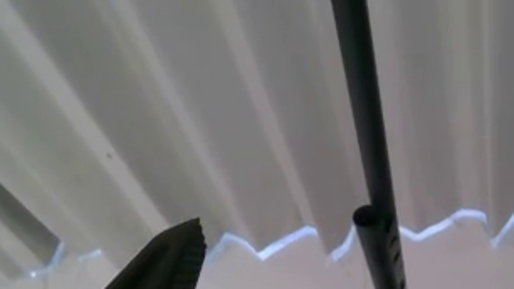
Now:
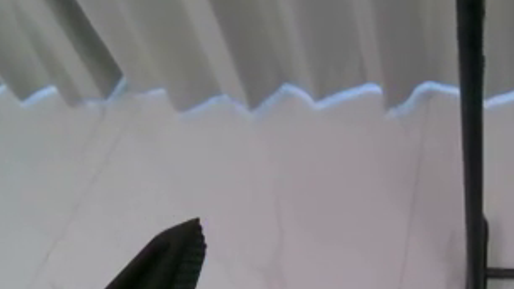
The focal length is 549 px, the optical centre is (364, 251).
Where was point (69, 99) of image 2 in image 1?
[8, 272]
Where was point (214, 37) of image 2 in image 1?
[149, 212]
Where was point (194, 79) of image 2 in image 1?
[133, 245]
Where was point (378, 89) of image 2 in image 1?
[315, 231]
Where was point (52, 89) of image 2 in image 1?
out of view
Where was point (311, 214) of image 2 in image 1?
out of view
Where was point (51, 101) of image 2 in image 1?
out of view
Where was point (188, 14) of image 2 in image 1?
[121, 194]
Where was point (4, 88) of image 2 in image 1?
out of view
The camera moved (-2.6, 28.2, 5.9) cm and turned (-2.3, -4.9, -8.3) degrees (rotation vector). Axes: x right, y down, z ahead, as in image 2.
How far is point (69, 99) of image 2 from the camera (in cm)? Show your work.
Same point in image 1: (8, 272)
Lens distortion: small
Without the rotation = (8, 272) rotated by (2.3, 4.9, 8.3) degrees = (73, 204)
Disparity in y = 204 − 99 = 105 px
Pixels from centre = 204 − 251 = -47 px
Depth = (focal length × move down − pixels from centre × move ahead) ÷ disparity = (549 × 28.2 − (-47) × 5.9) ÷ 105 = (15481.8 − (-277.3)) ÷ 105 = 15759.1 ÷ 105 = 150.1 cm
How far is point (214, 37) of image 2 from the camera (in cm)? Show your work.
Same point in image 1: (149, 212)
Lens distortion: small
Without the rotation = (149, 212) rotated by (2.3, 4.9, 8.3) degrees = (210, 165)
Disparity in y = 165 − 37 = 128 px
Pixels from centre = 165 − 251 = -86 px
Depth = (focal length × move down − pixels from centre × move ahead) ÷ disparity = (549 × 28.2 − (-86) × 5.9) ÷ 128 = (15481.8 − (-507.4)) ÷ 128 = 15989.2 ÷ 128 = 124.9 cm
